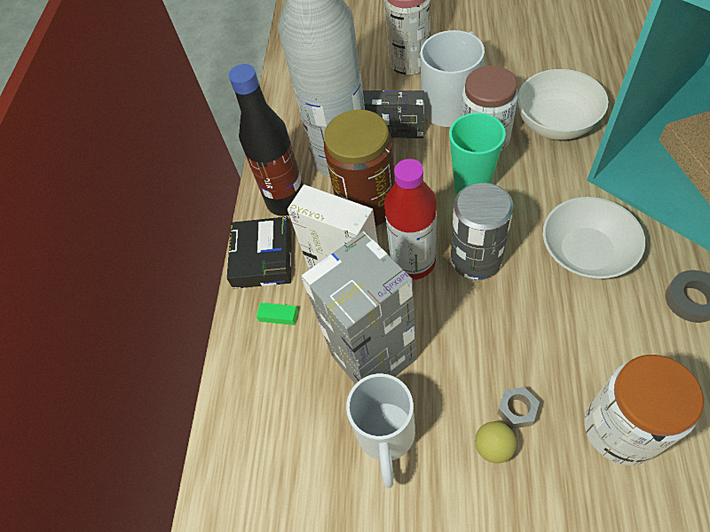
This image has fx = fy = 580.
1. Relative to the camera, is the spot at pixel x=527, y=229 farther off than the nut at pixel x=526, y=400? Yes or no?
yes
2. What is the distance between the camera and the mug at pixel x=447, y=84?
about 80.8 centimeters
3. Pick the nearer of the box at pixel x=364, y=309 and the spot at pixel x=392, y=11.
the box at pixel x=364, y=309
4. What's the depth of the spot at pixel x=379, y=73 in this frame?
about 95.4 centimeters
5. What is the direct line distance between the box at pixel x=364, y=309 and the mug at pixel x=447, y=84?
about 43.0 centimeters
